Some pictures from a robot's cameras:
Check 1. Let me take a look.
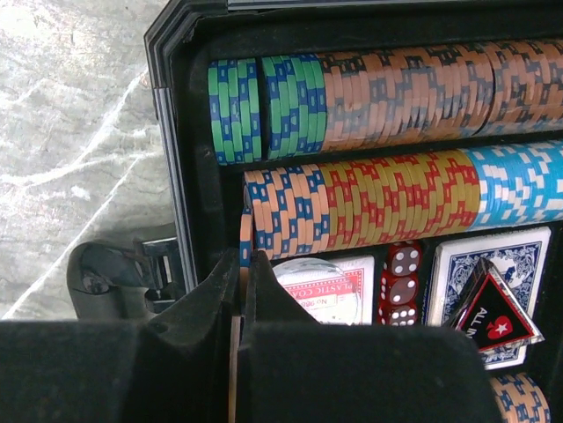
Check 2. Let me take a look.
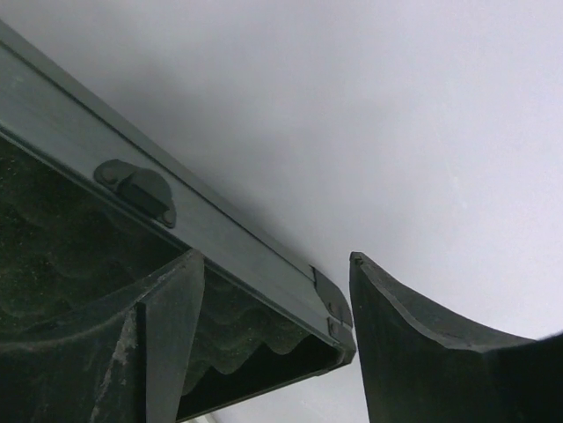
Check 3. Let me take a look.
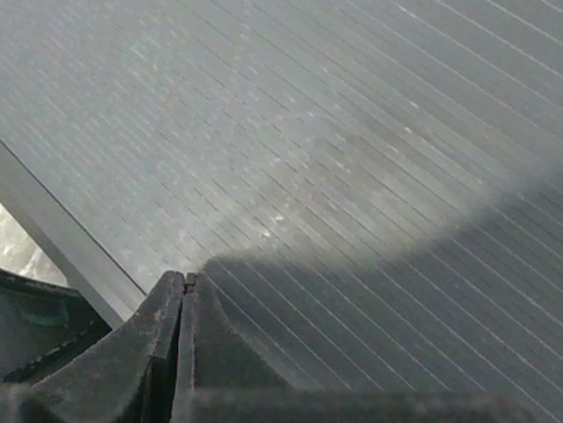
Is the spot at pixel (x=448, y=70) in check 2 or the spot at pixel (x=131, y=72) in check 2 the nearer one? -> The spot at pixel (x=448, y=70) in check 2
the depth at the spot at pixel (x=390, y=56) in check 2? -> 0.168 metres
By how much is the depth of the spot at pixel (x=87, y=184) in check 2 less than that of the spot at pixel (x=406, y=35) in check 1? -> 0.023 metres
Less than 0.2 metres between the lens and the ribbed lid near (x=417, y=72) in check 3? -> Yes
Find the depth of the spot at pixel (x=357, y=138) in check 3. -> 0.141 metres
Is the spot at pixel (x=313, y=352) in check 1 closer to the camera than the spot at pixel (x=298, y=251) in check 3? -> Yes
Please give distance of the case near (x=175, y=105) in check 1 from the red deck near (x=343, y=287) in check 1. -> 0.116 metres
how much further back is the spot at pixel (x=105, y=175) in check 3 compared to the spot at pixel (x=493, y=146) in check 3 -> 0.034 metres
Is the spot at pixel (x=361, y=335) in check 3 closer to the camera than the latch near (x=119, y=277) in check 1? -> Yes
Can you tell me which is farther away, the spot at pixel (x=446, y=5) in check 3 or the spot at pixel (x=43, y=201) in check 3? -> The spot at pixel (x=43, y=201) in check 3
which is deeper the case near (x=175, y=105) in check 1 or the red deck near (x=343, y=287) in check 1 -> The red deck
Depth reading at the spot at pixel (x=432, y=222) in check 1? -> 0.167 metres
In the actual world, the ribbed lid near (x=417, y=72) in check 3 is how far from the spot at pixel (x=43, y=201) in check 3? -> 0.108 metres
